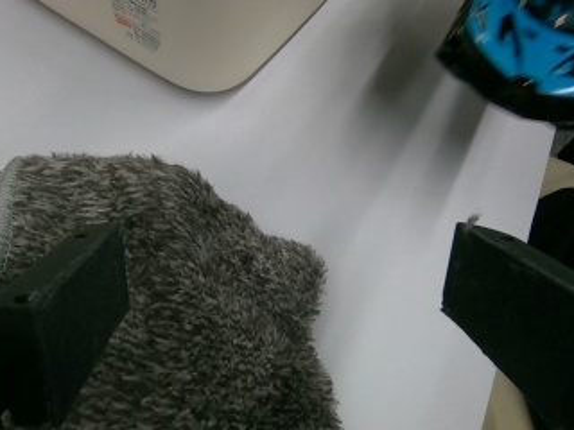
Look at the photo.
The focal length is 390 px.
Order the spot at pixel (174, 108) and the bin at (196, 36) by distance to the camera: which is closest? the bin at (196, 36)
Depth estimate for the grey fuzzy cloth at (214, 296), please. approx. 114 mm
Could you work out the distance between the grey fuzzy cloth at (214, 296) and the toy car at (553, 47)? approx. 160 mm
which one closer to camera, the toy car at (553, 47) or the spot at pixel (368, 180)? the toy car at (553, 47)
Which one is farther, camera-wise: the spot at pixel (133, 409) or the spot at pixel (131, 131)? the spot at pixel (131, 131)
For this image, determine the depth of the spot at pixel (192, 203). approx. 123 mm
